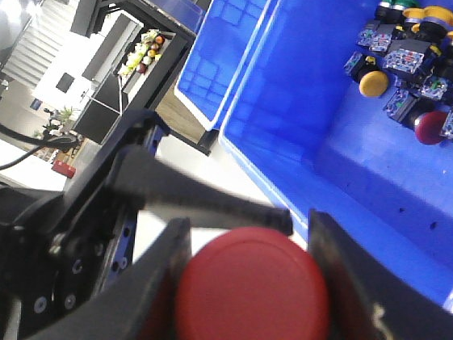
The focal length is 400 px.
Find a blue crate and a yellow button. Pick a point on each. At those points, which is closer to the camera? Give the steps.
Blue crate: pixel (325, 147), depth ~ 60.3 cm
Yellow button: pixel (373, 82), depth ~ 52.7 cm
Comparison: 52.7 < 60.3
Closer: yellow button
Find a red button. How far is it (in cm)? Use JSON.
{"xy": [253, 292], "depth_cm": 8.7}
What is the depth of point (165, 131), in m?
0.21
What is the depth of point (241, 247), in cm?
9.1
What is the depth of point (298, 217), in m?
0.34
